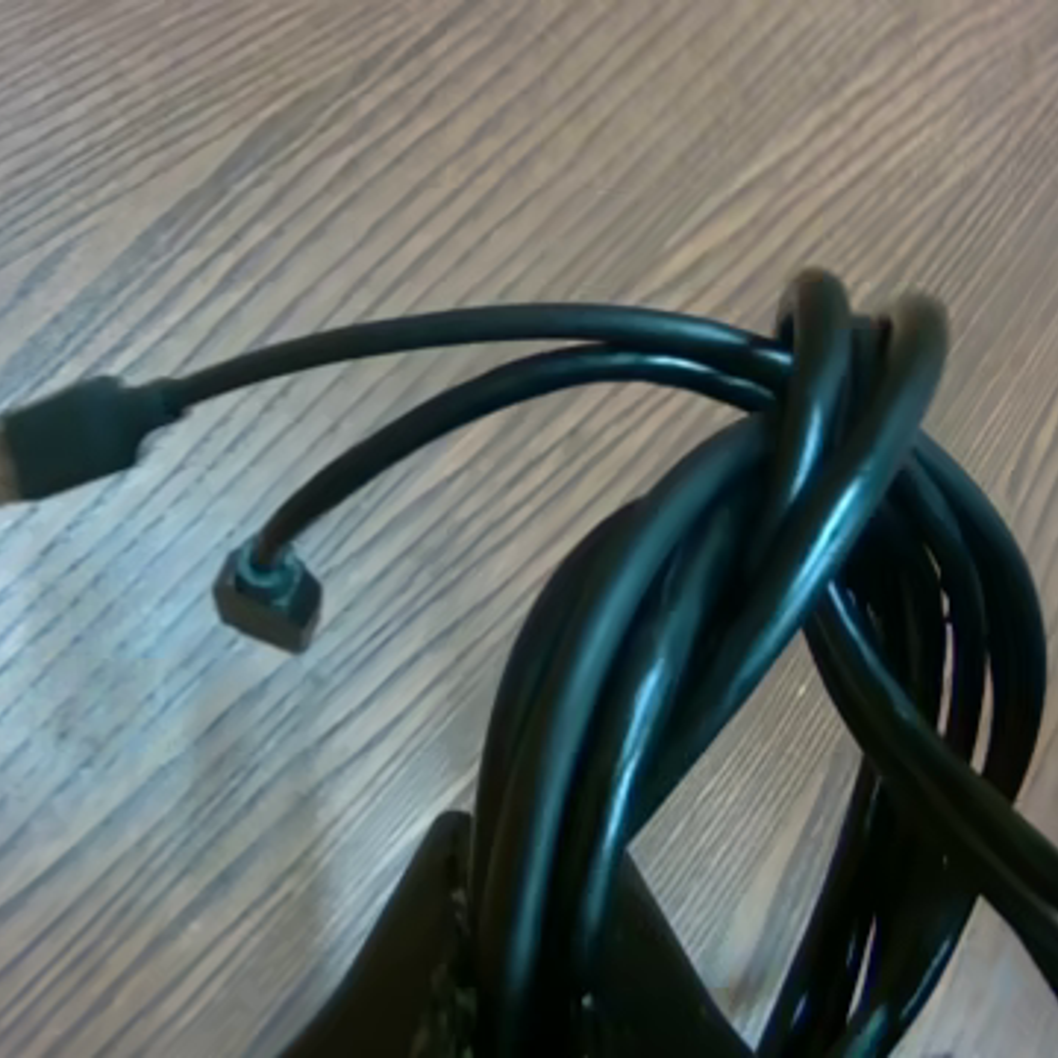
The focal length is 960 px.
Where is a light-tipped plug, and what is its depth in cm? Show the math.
Location: (60, 442)
Edges: (59, 393), (90, 481)
Apparent span = sqrt((90 - 59)^2 + (481 - 393)^2) = 93 px
True span: about 2.6 cm
Distance from the camera = focal length * true span / apparent span = 960 * 2.6 / 93 = 26.8 cm
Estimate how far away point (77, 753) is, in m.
0.241
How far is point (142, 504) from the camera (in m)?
0.264
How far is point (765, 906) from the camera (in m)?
0.299
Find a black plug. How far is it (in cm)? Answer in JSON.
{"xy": [268, 618], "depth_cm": 26.3}
